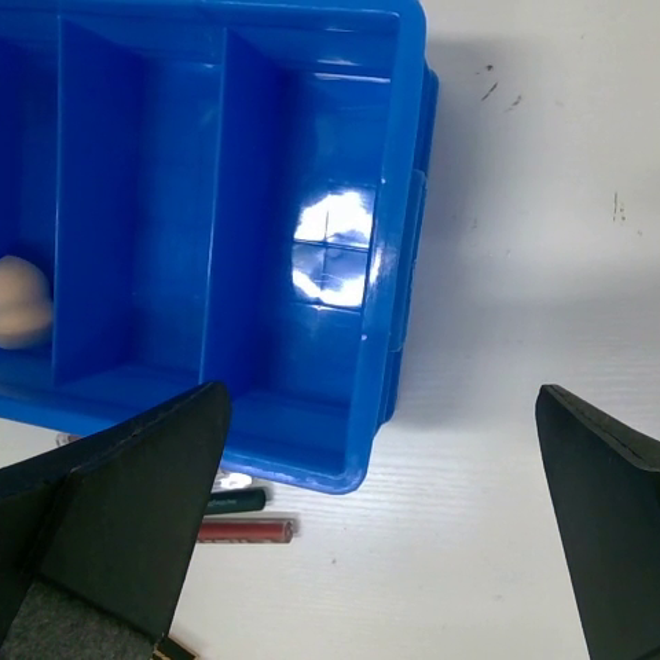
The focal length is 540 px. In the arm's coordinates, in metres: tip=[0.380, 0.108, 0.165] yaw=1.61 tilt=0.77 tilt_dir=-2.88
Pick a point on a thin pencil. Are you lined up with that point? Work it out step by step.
Thin pencil: pixel (245, 527)
Going straight down, the gripper lands at: (450, 329)
Offset right in the picture: about -0.124 m
Offset up in the picture: about -0.125 m
Picture right, in the arm's axes = (cos(yaw), sin(yaw)) = (cos(1.61), sin(1.61)) = (-0.039, 0.999)
Picture up, in the arm's axes = (-sin(yaw), cos(yaw)) = (-0.999, -0.039)
Move = offset right * picture right + offset up * picture up = -0.124 * (-0.039, 0.999) + (-0.125) * (-0.999, -0.039) = (0.130, -0.119) m
Target = tip + move = (0.380, 0.108) + (0.130, -0.119) = (0.510, -0.011) m
Length of the move = sqrt(0.130^2 + (-0.119)^2) = 0.176 m
Lined up (within 0.02 m)? 0.176 >= 0.02, so no
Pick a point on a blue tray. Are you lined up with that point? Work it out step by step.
Blue tray: pixel (404, 205)
Going straight down, the gripper lands at: (450, 329)
Offset right in the picture: about -0.007 m
Offset up in the picture: about 0.057 m
Picture right, in the arm's axes = (cos(yaw), sin(yaw)) = (cos(1.61), sin(1.61)) = (-0.039, 0.999)
Picture up, in the arm's axes = (-sin(yaw), cos(yaw)) = (-0.999, -0.039)
Move = offset right * picture right + offset up * picture up = -0.007 * (-0.039, 0.999) + 0.057 * (-0.999, -0.039) = (-0.057, -0.009) m
Target = tip + move = (0.380, 0.108) + (-0.057, -0.009) = (0.323, 0.099) m
Length of the move = sqrt((-0.057)^2 + (-0.009)^2) = 0.058 m
Lined up (within 0.02 m)? 0.058 >= 0.02, so no
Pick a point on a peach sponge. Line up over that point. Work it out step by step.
Peach sponge: pixel (15, 300)
Going straight down, the gripper lands at: (450, 329)
Offset right in the picture: about -0.241 m
Offset up in the picture: about 0.014 m
Picture right, in the arm's axes = (cos(yaw), sin(yaw)) = (cos(1.61), sin(1.61)) = (-0.039, 0.999)
Picture up, in the arm's axes = (-sin(yaw), cos(yaw)) = (-0.999, -0.039)
Move = offset right * picture right + offset up * picture up = -0.241 * (-0.039, 0.999) + 0.014 * (-0.999, -0.039) = (-0.005, -0.241) m
Target = tip + move = (0.380, 0.108) + (-0.005, -0.241) = (0.375, -0.133) m
Length of the move = sqrt((-0.005)^2 + (-0.241)^2) = 0.241 m
Already lined up (within 0.02 m)? 0.241 >= 0.02, so no
